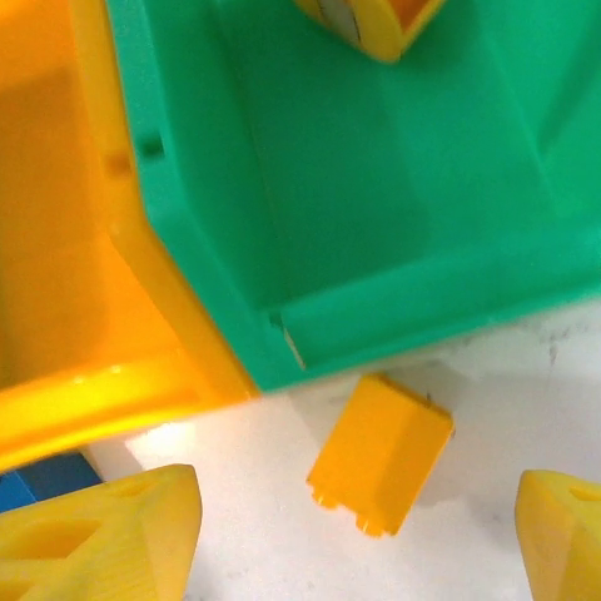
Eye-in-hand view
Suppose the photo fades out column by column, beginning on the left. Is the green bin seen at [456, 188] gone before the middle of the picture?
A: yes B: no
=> B: no
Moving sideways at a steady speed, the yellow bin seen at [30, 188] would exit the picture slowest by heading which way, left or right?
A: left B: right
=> B: right
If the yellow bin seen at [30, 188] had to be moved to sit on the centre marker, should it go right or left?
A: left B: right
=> B: right
